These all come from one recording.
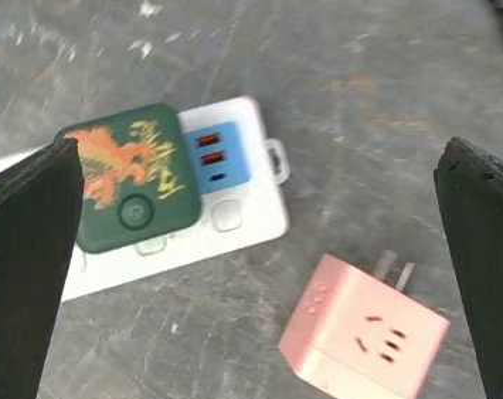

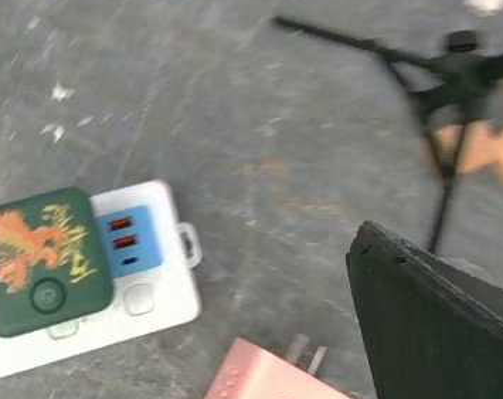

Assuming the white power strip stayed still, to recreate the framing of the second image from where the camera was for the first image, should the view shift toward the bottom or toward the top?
Toward the top
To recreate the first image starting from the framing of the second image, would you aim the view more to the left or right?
Left
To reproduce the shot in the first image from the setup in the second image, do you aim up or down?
Down
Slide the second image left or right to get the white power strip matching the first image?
Right
